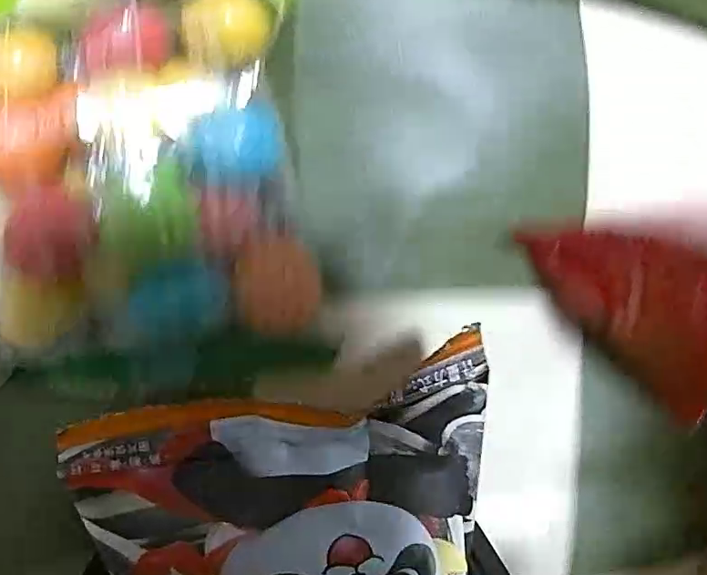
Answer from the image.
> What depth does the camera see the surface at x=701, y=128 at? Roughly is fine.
136 millimeters
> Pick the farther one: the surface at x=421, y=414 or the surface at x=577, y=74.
the surface at x=577, y=74
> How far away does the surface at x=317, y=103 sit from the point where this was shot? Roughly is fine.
127 millimeters
